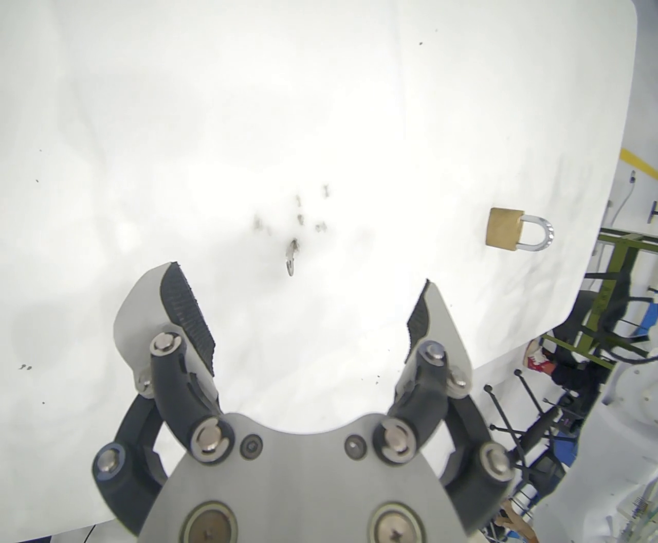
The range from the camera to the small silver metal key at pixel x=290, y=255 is 18.6 cm.
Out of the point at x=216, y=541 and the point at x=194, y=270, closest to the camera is the point at x=216, y=541.
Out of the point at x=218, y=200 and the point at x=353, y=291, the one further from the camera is the point at x=353, y=291.
